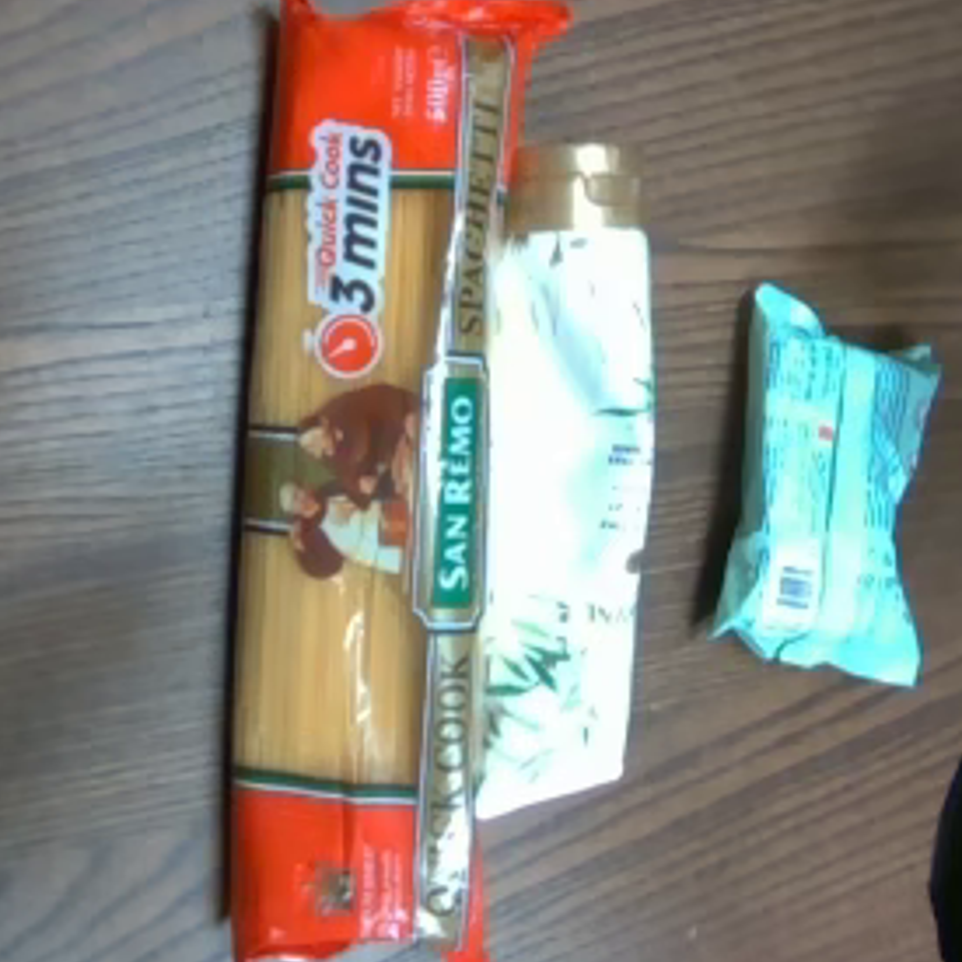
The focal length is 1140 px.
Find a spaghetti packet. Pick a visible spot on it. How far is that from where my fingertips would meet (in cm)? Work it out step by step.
Where the fingertips would meet: at (308, 811), depth ≈ 9.5 cm
Spaghetti packet: at (397, 75), depth ≈ 33.4 cm
Ahead = object depth − fingertip depth = 33.4 − 9.5 = 23.9 cm
Right of the fingertips ≈ 2.4 cm
Down from the fingertips ≈ -13.2 cm
Total distance = √(ahead² + right² + down²) = √(23.9² + 2.4² + (-13.2)²) = 27.4 cm
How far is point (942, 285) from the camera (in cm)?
43.0
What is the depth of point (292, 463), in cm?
34.0
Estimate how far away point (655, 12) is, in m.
0.401
